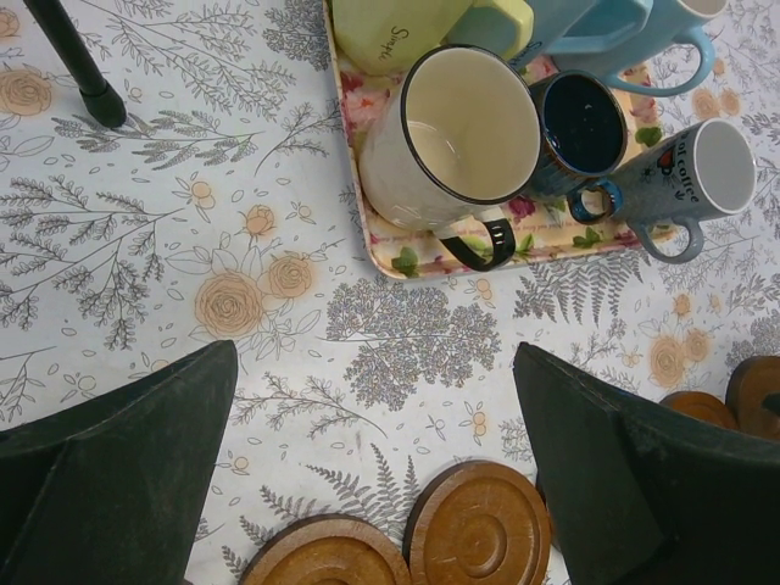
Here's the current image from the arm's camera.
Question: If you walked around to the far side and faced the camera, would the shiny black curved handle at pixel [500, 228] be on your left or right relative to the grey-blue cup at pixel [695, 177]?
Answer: Right

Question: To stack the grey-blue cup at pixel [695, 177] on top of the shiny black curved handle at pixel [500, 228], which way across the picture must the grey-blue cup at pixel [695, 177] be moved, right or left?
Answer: Left

